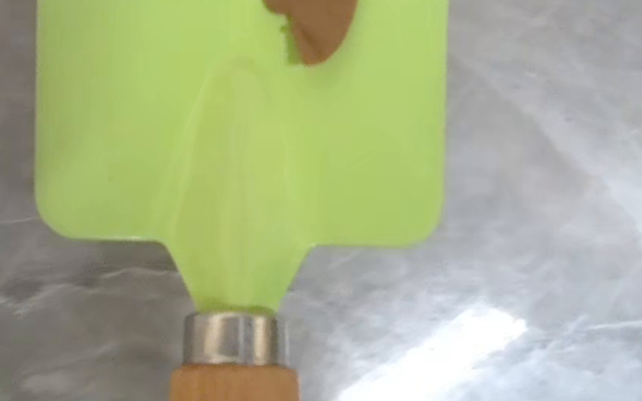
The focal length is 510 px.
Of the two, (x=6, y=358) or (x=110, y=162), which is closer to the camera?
(x=110, y=162)

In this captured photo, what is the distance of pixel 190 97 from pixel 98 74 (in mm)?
18

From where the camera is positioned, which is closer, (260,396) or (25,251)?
(260,396)

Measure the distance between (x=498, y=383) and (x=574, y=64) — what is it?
8.1 cm

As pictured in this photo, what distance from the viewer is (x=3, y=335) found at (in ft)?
0.407

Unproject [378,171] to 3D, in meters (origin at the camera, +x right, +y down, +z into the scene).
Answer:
(0.010, -0.005, 0.102)

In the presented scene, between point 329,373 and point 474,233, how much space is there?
0.052m

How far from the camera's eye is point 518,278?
0.147 metres

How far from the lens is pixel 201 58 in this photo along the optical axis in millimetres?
99

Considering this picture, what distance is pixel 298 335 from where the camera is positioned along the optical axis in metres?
0.137

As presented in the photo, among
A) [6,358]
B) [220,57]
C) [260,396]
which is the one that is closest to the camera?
[260,396]

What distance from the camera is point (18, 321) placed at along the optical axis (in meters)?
0.125

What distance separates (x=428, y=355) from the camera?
0.142 meters

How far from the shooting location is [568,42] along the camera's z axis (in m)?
0.153

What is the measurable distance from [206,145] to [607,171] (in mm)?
111

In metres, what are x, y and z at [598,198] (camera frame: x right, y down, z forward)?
(0.071, 0.001, 0.152)

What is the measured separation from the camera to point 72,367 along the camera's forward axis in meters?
0.127
